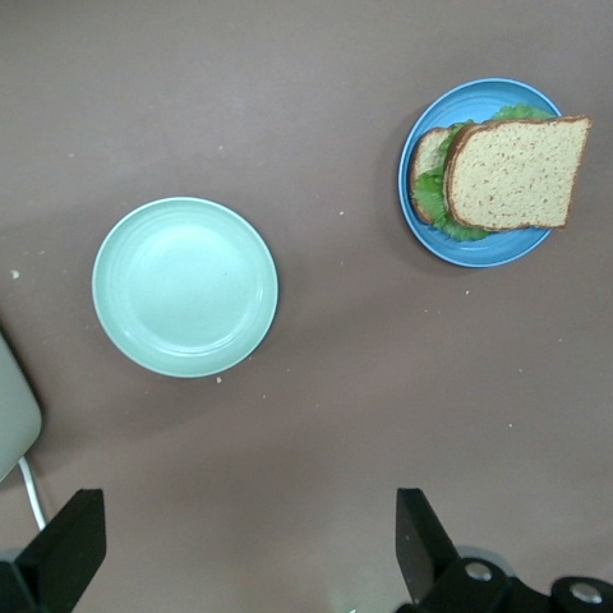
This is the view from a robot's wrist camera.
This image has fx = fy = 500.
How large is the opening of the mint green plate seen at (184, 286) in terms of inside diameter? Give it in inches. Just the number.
7

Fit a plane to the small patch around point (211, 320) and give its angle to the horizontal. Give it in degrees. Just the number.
2

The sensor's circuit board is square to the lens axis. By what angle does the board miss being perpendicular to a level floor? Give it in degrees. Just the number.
75

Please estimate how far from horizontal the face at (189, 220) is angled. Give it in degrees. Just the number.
20

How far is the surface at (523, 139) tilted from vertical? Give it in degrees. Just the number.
81

